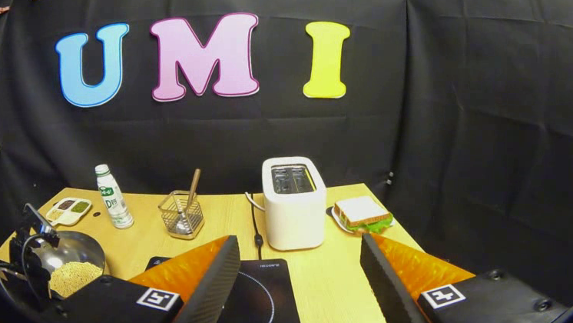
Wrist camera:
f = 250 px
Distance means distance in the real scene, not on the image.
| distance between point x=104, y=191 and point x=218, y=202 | 14.0 in |
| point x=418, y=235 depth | 36.2 in |
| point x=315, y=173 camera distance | 21.7 in |
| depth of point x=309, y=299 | 14.9 in |
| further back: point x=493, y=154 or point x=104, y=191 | point x=493, y=154 |
